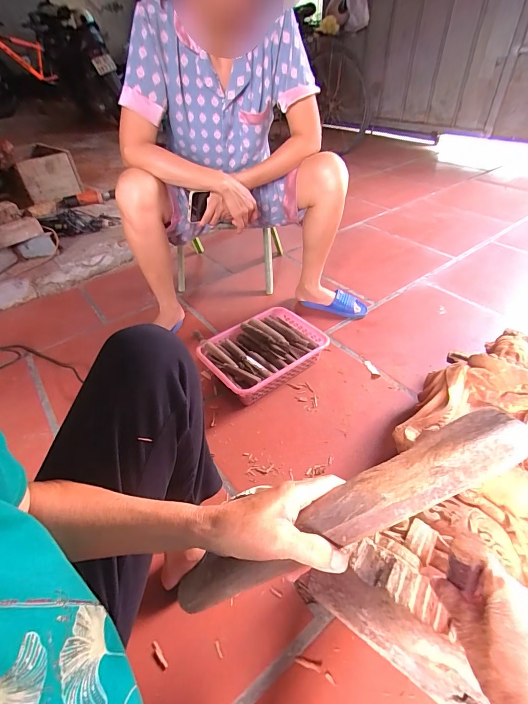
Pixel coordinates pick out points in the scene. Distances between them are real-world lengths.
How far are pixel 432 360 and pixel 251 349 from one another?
1.669 ft

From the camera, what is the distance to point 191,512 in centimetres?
31.8

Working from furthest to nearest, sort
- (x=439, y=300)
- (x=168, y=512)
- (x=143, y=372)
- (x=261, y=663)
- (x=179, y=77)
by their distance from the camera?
(x=439, y=300) → (x=179, y=77) → (x=261, y=663) → (x=143, y=372) → (x=168, y=512)

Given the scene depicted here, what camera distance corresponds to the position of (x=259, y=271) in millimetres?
1387

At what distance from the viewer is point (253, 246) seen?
64.73 inches

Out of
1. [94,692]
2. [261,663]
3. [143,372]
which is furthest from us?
[261,663]

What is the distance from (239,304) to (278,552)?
3.394 ft

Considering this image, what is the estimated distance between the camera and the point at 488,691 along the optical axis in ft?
0.792

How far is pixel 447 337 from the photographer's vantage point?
1044 mm

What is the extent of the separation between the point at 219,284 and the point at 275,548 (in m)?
1.157

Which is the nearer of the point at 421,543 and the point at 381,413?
the point at 421,543

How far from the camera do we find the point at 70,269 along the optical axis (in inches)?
52.11

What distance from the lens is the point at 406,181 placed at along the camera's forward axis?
6.955ft

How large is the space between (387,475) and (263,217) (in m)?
0.900

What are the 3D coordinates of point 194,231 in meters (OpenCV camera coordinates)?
(-0.214, -0.371, 1.057)

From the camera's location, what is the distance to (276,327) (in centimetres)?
103.4

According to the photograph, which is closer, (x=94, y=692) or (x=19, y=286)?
(x=94, y=692)

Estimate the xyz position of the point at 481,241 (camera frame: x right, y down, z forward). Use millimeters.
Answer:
(962, -490, 1518)

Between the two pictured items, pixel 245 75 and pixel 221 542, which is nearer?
pixel 221 542

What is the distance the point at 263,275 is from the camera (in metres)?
1.362

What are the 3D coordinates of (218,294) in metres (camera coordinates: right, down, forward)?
(-0.171, -0.215, 1.294)

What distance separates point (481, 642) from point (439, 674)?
242mm

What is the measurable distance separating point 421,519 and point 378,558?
0.289 feet
